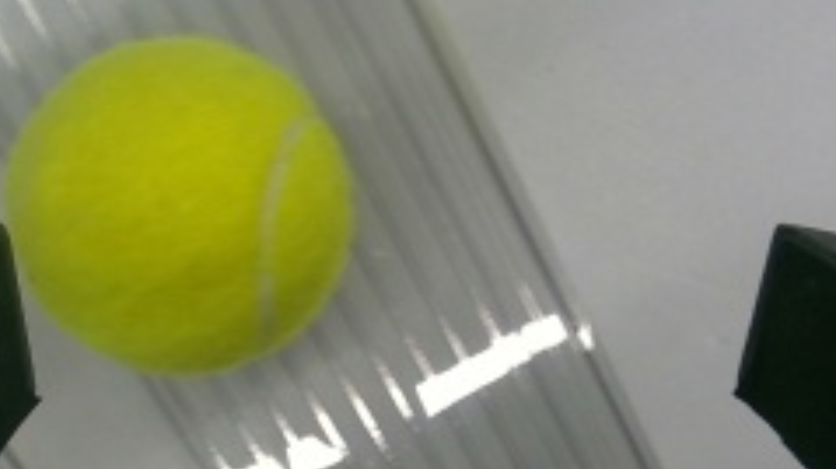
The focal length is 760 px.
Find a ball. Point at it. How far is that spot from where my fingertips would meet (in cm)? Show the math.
Where the fingertips would meet: at (387, 268), depth ≈ 10.8 cm
Ball: at (176, 204), depth ≈ 14.0 cm
Ahead = object depth − fingertip depth = 14.0 − 10.8 = 3.2 cm
Right of the fingertips ≈ -3.7 cm
Down from the fingertips ≈ -1.3 cm
Distance = √(ahead² + right² + down²) = √(3.2² + (-3.7)² + (-1.3)²) = 5.1 cm
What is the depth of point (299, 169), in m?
0.149
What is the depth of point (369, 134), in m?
0.192
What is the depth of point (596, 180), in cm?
19.7
